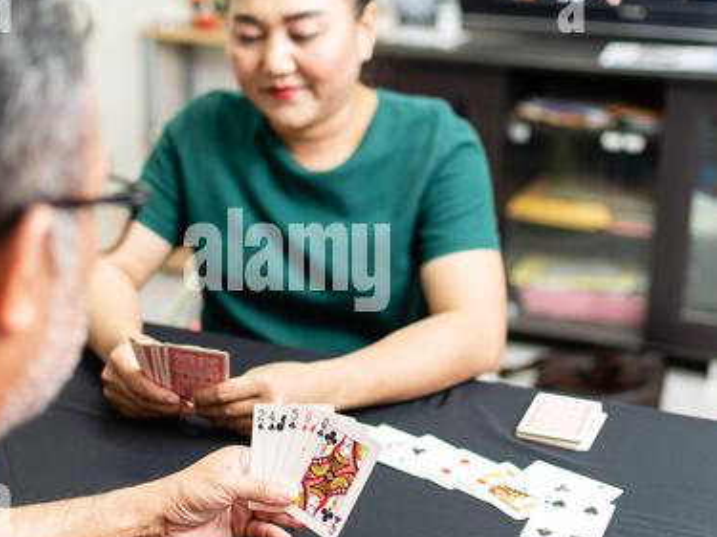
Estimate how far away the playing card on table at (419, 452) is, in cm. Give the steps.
Endpoints: (372, 434), (456, 466)
True size ≈ 12.4 cm
Size in the image = sqrt((456 - 372)^2 + (466 - 434)^2) = 90 px
Focal length ≈ 1090 px
Distance = focal length * true size / size in the image = 1090 * 12.4 / 90 = 150.2 cm
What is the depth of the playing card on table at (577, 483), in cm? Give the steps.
Endpoints: (523, 470), (615, 500)
True size ≈ 12.9 cm
Size in the image = sqrt((615 - 523)^2 + (500 - 470)^2) = 97 px
Distance = focal length * true size / size in the image = 1090 * 12.9 / 97 = 145.0 cm
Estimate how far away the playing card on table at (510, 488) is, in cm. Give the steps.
Endpoints: (489, 469), (526, 519)
True size ≈ 8.1 cm
Size in the image = sqrt((526 - 489)^2 + (519 - 469)^2) = 62 px
Distance = focal length * true size / size in the image = 1090 * 8.1 / 62 = 142.4 cm
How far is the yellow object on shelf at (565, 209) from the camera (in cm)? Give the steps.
Endpoints: (507, 205), (612, 219)
True size ≈ 35.3 cm
Size in the image = sqrt((612 - 507)^2 + (219 - 205)^2) = 106 px
Distance = focal length * true size / size in the image = 1090 * 35.3 / 106 = 363.0 cm
